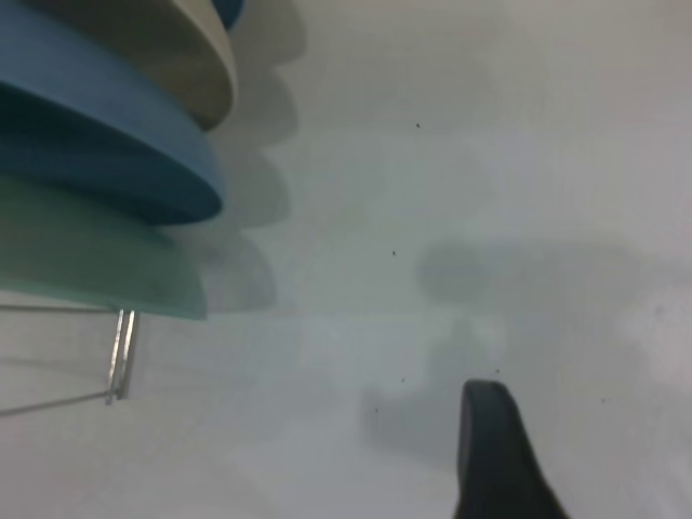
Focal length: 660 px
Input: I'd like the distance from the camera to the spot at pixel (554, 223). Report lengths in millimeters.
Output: 302 mm
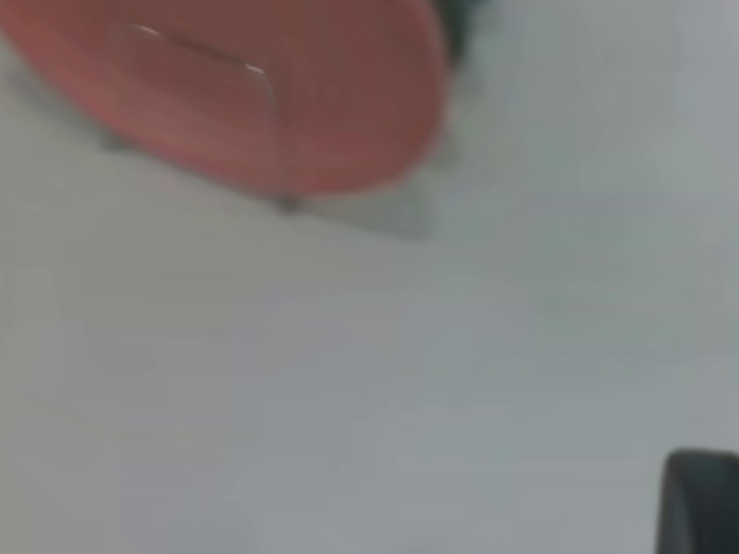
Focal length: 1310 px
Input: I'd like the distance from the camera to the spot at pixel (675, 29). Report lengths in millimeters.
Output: 630 mm
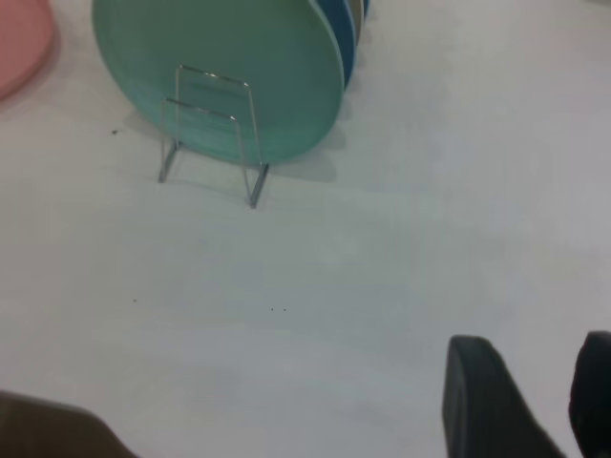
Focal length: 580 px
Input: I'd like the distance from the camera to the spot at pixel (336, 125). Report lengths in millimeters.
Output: 560 mm
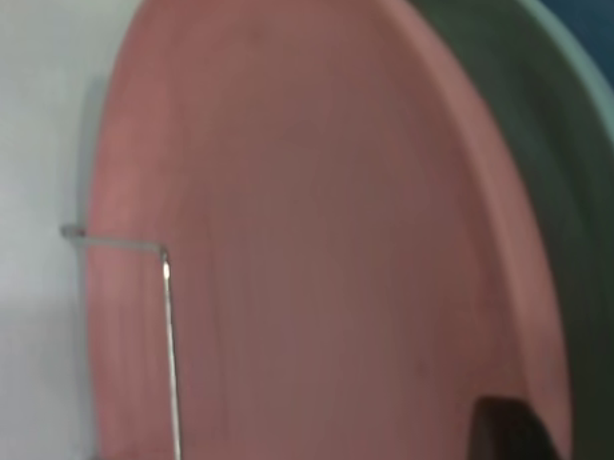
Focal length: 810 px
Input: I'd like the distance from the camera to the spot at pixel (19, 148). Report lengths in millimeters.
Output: 292 mm
